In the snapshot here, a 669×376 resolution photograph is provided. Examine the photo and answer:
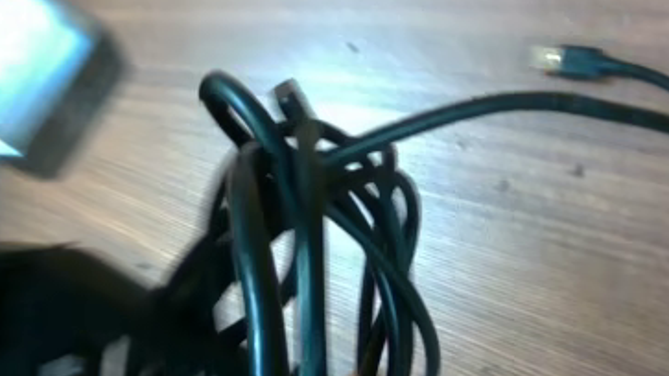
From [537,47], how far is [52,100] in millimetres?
268

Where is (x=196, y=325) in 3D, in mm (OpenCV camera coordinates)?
(-36, 36, 152)

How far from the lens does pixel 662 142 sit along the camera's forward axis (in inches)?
11.66

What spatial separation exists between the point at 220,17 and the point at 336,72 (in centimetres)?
12.4

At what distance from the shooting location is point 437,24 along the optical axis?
14.45 inches

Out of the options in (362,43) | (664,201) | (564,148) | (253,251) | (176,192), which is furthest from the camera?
(176,192)

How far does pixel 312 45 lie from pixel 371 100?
6.5 centimetres

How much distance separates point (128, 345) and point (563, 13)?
28.7 cm

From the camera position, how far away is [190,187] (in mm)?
441

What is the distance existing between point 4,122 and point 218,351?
0.075 m

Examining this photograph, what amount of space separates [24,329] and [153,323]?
0.097ft

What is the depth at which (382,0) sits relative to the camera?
15.35 inches

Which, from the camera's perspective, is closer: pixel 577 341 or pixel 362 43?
pixel 577 341

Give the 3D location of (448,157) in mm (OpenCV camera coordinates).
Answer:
(63, -17, 347)

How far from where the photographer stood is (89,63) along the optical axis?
0.146 metres

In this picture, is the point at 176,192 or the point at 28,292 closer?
the point at 28,292

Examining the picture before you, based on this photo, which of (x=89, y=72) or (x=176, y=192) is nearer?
(x=89, y=72)

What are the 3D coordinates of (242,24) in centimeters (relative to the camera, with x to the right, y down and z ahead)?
(-7.0, -12.1, 44.7)

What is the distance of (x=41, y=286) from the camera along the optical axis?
129 millimetres

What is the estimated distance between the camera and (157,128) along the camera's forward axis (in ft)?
1.553

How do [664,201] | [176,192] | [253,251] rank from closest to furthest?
[253,251] < [664,201] < [176,192]

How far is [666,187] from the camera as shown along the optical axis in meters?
0.292

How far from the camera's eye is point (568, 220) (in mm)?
309
